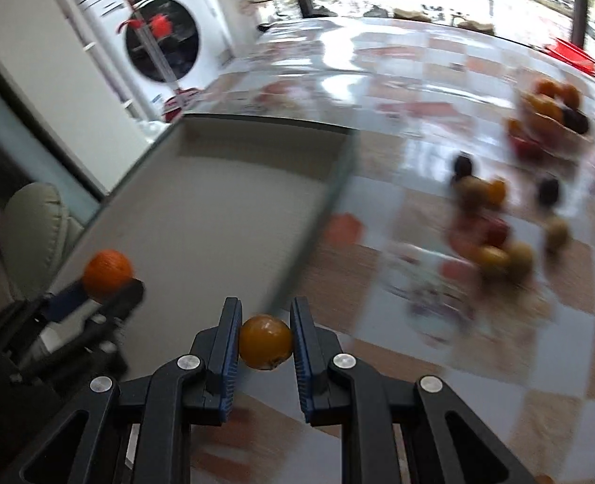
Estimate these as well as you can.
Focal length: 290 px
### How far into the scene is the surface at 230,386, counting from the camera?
7.4 cm

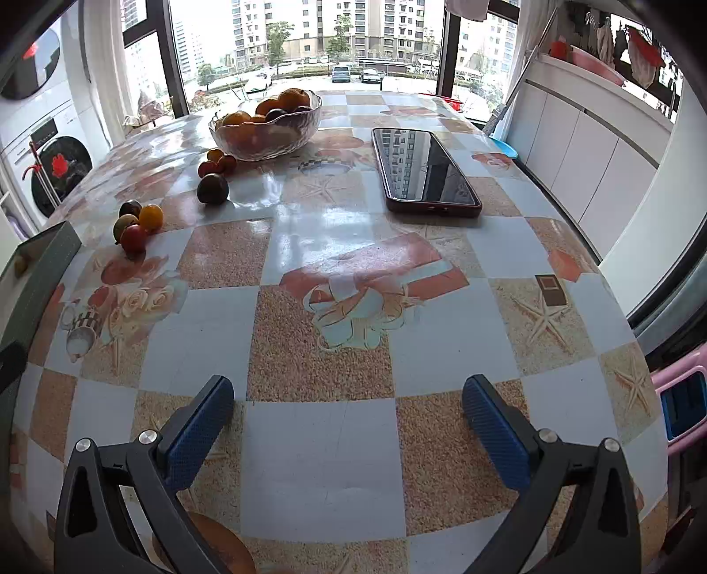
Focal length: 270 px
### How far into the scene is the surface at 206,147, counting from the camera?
28.6 cm

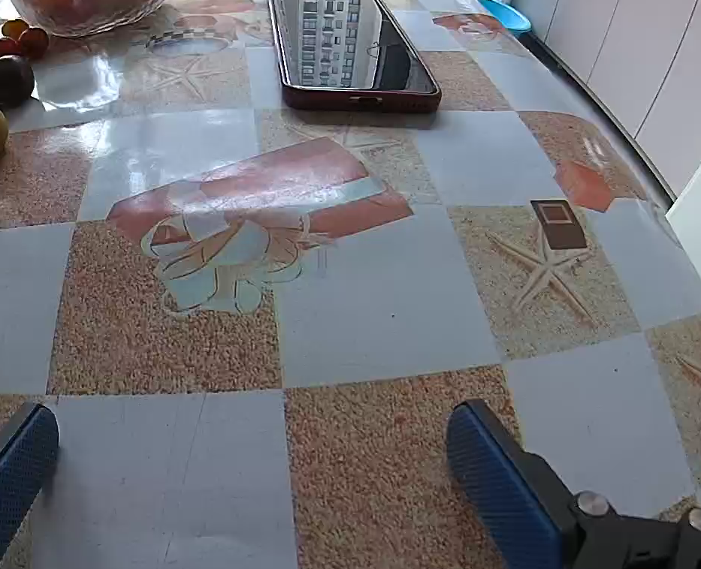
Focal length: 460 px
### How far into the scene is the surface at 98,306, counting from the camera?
12.3 cm

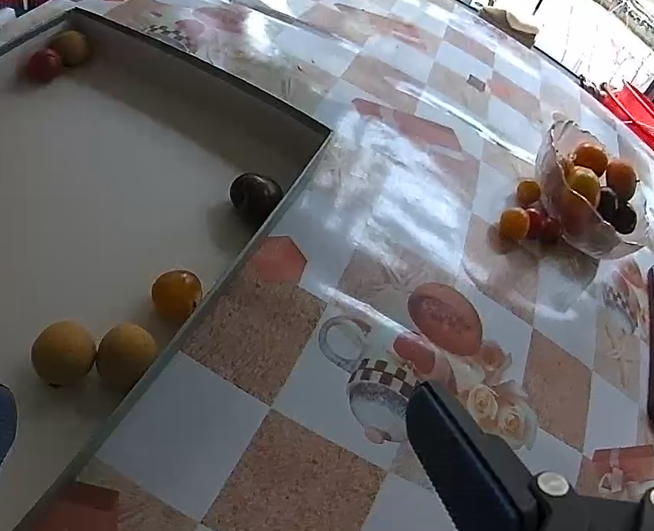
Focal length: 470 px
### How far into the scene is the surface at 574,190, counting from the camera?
31.7 cm

